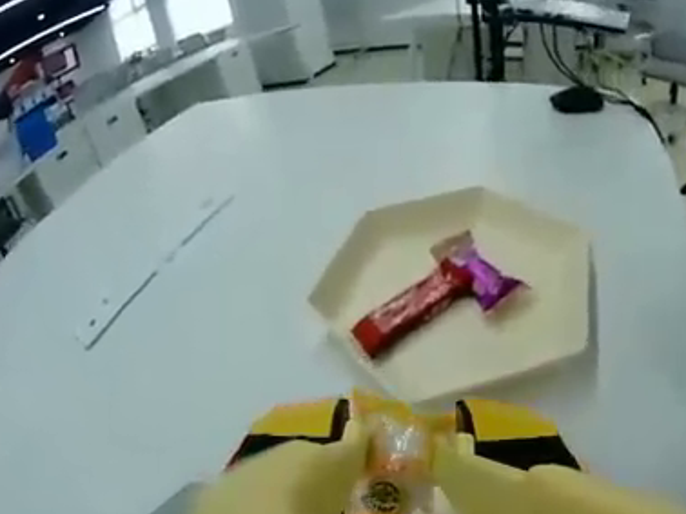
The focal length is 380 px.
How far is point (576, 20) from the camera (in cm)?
59.9
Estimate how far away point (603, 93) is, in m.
0.584
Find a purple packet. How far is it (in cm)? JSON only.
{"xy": [494, 287], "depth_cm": 27.0}
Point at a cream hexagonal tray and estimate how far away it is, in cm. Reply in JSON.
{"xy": [465, 351], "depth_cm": 25.1}
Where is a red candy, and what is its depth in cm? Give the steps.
Location: (421, 302)
Edges: (358, 344), (464, 271)
Size in the image = √((464 - 358)² + (344 - 271)²) = 129 px
Real size ≈ 9.6 cm
Distance = focal length · real size / size in the image = 380 · 9.6 / 129 = 28.3 cm
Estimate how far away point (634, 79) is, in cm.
271.6
